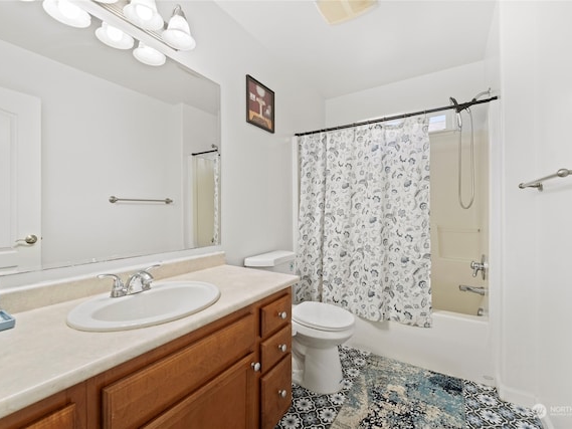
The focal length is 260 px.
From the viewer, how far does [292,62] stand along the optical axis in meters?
2.29

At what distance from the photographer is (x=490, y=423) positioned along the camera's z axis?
4.55ft

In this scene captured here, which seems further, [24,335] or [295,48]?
[295,48]

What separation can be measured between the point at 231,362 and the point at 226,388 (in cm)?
8

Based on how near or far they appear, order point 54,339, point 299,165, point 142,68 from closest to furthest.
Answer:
point 54,339 → point 142,68 → point 299,165

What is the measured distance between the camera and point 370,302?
2025mm

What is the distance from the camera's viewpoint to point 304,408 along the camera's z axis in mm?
1502

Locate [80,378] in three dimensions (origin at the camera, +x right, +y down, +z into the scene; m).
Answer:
(-0.44, 0.35, 0.56)

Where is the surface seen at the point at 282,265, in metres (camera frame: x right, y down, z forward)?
(-0.02, 0.39, 1.96)

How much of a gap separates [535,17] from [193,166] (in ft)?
6.37

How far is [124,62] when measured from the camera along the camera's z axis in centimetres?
120

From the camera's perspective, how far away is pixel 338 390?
164 centimetres

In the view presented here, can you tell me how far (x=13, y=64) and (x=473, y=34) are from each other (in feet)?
8.79

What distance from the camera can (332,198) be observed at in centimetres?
223

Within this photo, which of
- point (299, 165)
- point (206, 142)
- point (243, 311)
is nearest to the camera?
point (243, 311)

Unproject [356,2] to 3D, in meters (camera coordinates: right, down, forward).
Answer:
(0.43, -1.30, 1.61)

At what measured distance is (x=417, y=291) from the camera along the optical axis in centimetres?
187

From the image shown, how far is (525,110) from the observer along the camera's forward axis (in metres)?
1.44

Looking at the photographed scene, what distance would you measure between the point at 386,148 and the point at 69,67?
6.25 feet

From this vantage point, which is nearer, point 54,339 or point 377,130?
point 54,339

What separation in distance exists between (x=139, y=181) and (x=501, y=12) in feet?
7.47

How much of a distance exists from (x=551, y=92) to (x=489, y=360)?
1.57m

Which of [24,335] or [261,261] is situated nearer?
[24,335]
